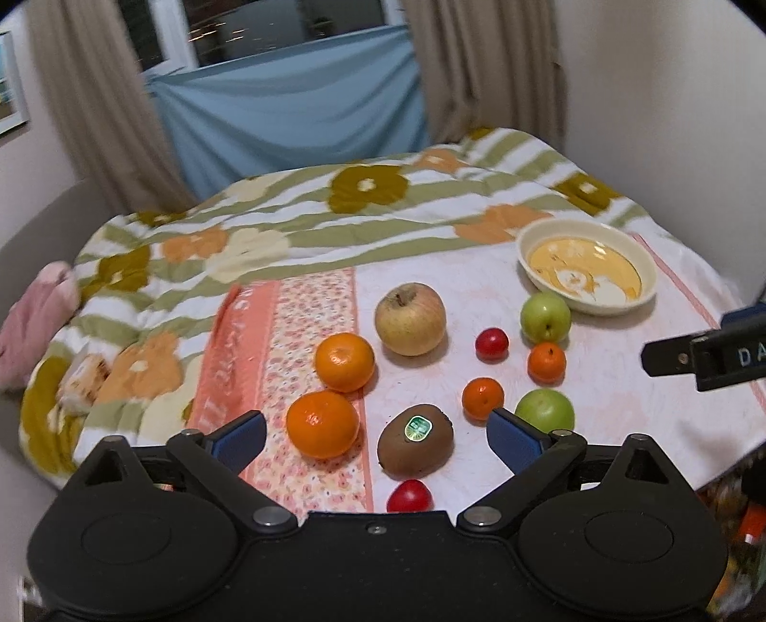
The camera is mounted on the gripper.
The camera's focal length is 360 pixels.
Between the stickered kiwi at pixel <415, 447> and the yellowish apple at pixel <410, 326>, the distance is 116 millimetres.
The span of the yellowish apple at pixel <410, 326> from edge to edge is 69 millimetres.
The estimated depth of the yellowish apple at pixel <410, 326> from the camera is 331 millimetres.
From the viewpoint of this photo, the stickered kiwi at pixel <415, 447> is 261 millimetres away.
